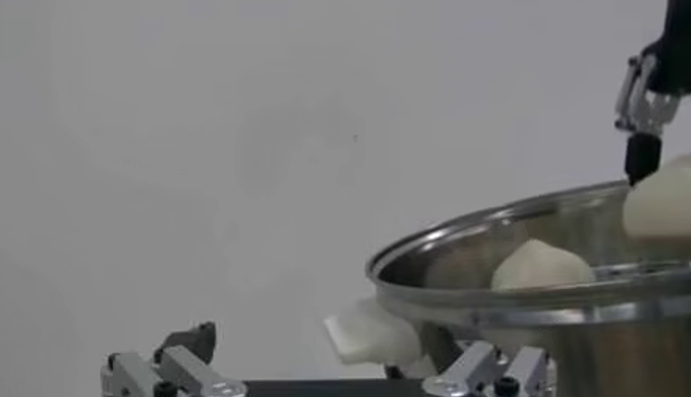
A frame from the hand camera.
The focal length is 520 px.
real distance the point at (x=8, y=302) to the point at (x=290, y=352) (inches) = 14.1
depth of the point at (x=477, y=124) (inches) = 26.4
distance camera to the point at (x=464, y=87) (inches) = 26.3
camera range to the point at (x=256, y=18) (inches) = 24.5
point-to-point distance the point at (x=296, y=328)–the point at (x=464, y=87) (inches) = 14.6
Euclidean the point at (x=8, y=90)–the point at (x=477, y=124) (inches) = 22.8
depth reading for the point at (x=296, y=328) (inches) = 25.7
